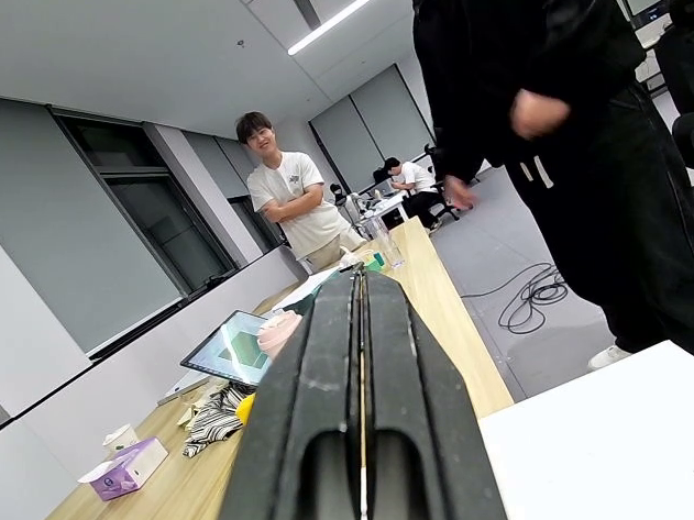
the spot at (647, 496) depth from viewpoint (cm)	23.2
true distance the spot at (609, 475) to the spot at (571, 462) (cm)	3.0
more distant: the spot at (367, 286) or the spot at (609, 475)	spot at (609, 475)
the spot at (484, 393)/the spot at (625, 434) farther from lens	spot at (484, 393)
